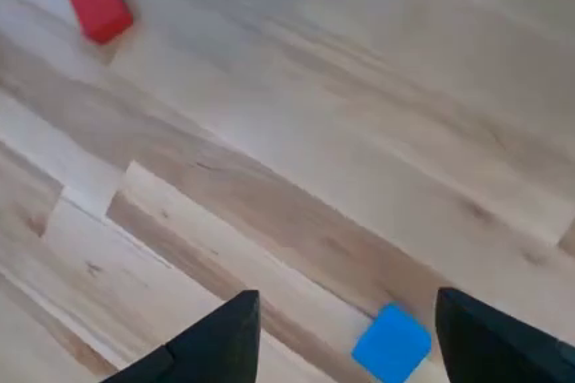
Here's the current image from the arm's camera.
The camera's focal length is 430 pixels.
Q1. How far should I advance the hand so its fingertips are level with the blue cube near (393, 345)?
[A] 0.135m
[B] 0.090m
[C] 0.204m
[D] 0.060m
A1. B

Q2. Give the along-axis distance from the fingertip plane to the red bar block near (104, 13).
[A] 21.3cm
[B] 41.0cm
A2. A

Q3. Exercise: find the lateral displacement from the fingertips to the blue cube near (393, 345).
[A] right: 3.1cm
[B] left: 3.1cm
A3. A

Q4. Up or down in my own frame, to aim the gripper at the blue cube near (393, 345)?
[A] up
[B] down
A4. B

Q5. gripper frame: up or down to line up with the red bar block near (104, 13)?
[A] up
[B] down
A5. A

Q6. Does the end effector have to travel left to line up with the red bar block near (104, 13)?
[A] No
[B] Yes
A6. B

